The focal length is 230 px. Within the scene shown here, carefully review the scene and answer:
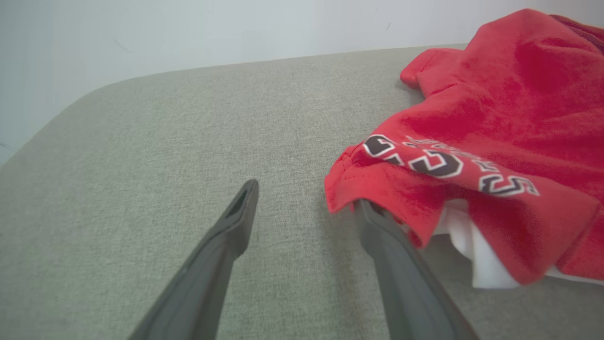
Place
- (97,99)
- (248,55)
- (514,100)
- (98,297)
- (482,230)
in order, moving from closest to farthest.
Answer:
(482,230) → (98,297) → (514,100) → (97,99) → (248,55)

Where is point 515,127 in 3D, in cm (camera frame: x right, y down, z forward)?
(16.7, -4.1, 17.2)

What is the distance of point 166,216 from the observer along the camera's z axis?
6.15 inches

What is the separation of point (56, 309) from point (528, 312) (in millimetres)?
268

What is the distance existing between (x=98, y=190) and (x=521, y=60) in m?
0.375

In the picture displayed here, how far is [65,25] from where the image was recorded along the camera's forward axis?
1.385 feet

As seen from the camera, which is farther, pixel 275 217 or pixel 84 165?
pixel 84 165

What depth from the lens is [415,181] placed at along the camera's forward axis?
10.4cm

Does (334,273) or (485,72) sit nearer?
(334,273)

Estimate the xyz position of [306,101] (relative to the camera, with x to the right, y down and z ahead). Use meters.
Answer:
(0.003, -0.082, 0.240)

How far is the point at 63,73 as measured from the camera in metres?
0.476

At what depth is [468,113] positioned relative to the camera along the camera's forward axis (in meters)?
0.165

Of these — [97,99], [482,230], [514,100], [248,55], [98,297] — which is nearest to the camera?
[482,230]

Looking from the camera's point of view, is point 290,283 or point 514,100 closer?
point 290,283

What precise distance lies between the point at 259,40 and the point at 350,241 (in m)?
0.512

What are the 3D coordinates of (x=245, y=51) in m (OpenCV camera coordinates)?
(-0.129, -0.290, 0.507)

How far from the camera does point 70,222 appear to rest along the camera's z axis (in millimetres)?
158

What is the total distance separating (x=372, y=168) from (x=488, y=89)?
16.2 cm

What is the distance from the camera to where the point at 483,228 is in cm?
10.1

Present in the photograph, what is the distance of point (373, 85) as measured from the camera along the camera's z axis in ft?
0.851

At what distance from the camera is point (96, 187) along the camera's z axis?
0.178 metres

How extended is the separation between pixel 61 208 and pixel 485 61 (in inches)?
14.70

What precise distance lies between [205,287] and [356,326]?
0.296 feet
